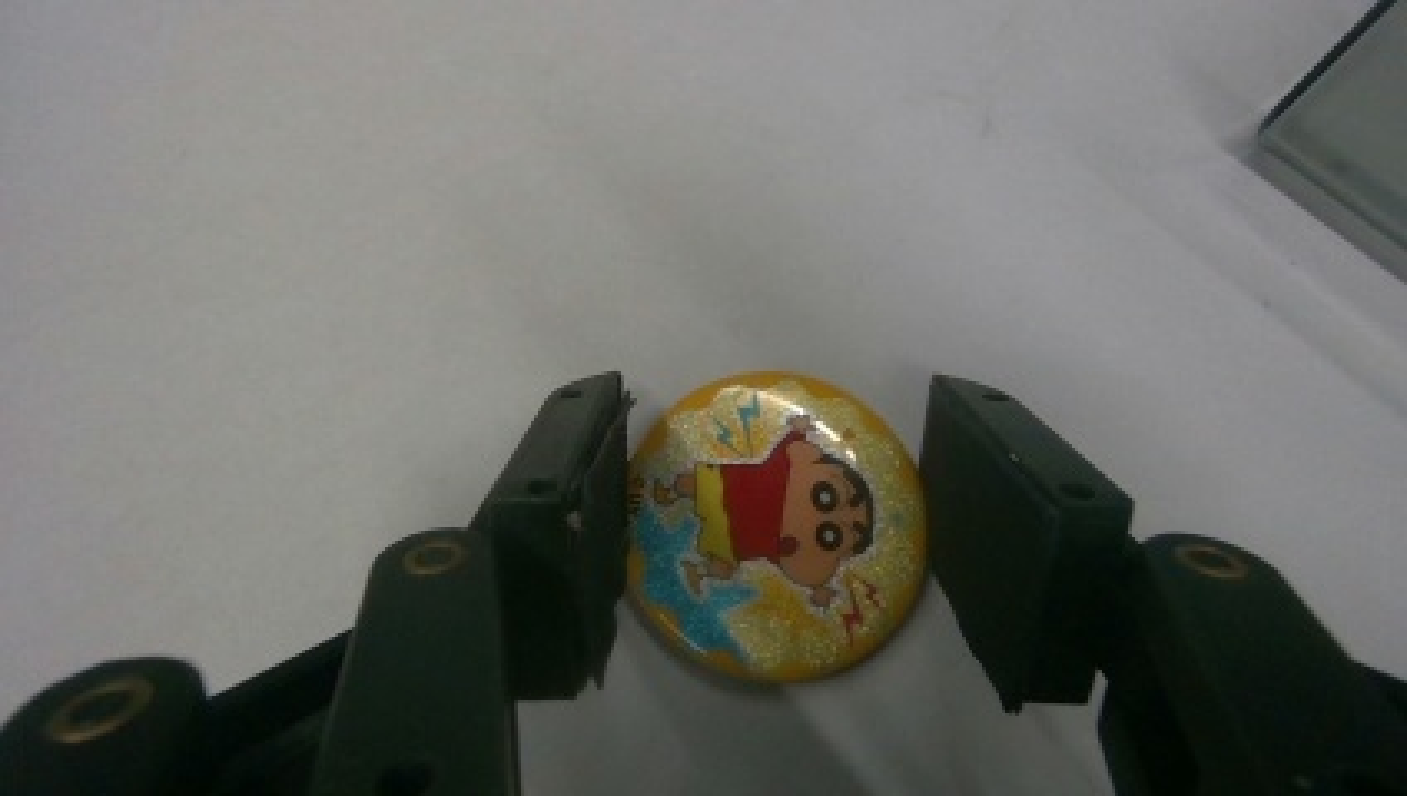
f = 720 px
Input: What's the actual width across the round yellow badge at (774,529)?
Output: 0.035 m
